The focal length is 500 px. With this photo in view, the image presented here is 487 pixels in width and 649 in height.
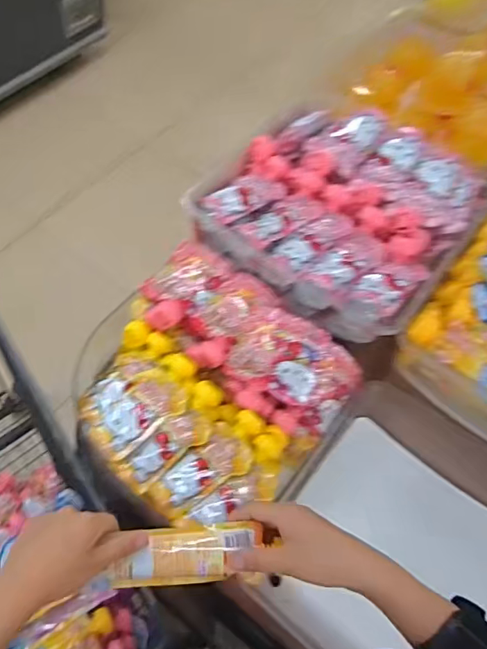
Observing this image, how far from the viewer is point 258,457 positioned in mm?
578

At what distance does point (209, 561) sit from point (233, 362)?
0.797ft

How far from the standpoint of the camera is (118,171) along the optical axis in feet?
6.443

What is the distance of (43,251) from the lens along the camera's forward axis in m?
1.727

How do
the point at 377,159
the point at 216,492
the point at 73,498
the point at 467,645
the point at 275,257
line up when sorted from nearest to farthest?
the point at 467,645 < the point at 216,492 < the point at 275,257 < the point at 377,159 < the point at 73,498

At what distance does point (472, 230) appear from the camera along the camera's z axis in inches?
26.93

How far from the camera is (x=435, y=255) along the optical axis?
66.4cm

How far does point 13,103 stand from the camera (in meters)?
2.069

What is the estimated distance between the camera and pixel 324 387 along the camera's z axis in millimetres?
613

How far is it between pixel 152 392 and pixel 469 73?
66.7 cm

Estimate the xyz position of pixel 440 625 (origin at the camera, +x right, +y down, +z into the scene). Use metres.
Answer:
(0.138, 0.218, 0.376)

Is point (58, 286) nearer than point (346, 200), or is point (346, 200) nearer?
point (346, 200)

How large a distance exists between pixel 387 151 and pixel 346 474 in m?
0.421

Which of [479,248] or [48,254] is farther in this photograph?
[48,254]

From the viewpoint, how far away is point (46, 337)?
5.788 feet

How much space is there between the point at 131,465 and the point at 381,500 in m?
0.317

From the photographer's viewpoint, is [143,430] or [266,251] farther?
[266,251]

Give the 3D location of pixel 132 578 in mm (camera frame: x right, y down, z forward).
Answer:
(-99, 224, 416)

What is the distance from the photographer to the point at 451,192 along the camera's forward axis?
2.266ft

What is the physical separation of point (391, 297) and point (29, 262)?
147.4cm

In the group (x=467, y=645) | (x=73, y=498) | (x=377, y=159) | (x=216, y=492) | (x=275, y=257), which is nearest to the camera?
(x=467, y=645)

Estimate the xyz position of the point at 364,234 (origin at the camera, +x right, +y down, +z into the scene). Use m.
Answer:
(0.136, -0.103, 0.637)

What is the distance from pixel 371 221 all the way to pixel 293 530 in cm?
39.1
